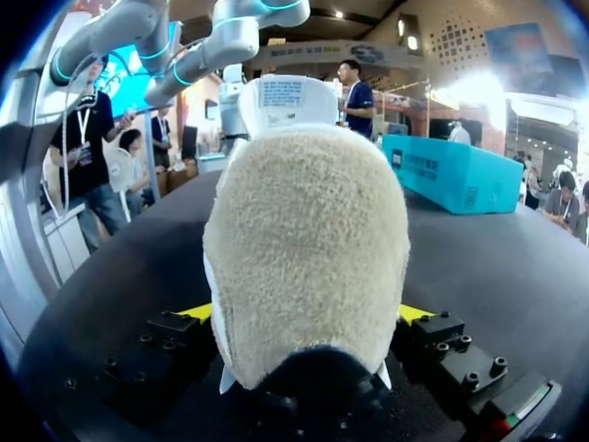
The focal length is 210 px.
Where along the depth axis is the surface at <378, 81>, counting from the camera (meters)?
Close to 4.804 m.
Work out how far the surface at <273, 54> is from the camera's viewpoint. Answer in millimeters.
Depth: 5021 mm.
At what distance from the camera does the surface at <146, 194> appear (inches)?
It's roughly 67.3 in from the lens.
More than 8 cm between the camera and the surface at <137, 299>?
yes
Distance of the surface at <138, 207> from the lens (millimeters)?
Somewhere near 1610 mm.
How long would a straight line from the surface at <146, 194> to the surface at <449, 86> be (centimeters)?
I get 702.2 cm.
